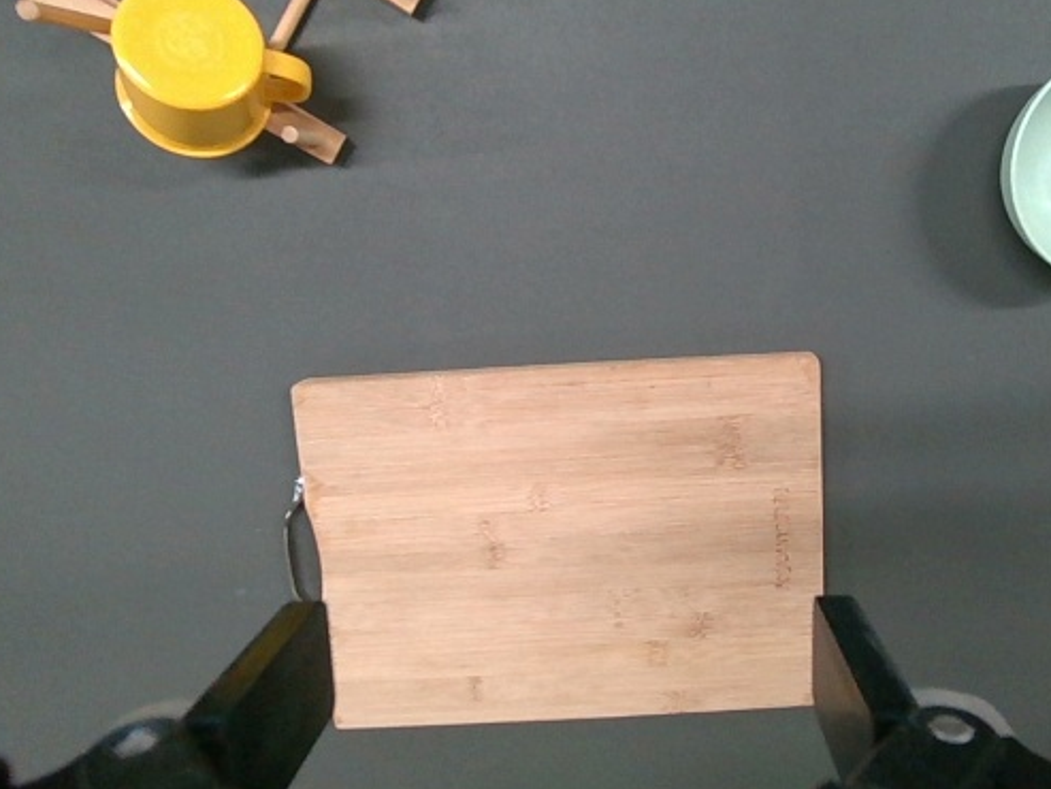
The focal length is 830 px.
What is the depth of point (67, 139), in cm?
50.2
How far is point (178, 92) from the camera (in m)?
0.394
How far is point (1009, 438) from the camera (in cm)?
53.6
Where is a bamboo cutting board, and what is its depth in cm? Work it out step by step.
Location: (589, 538)
Edge pixels: (320, 554), (822, 528)
Span in the image = sqrt((822 - 320)**2 + (554 - 528)**2) = 503 px
Real span ~ 32.7 cm
Distance = focal length * real span / span in the image = 830 * 32.7 / 503 = 54.0 cm
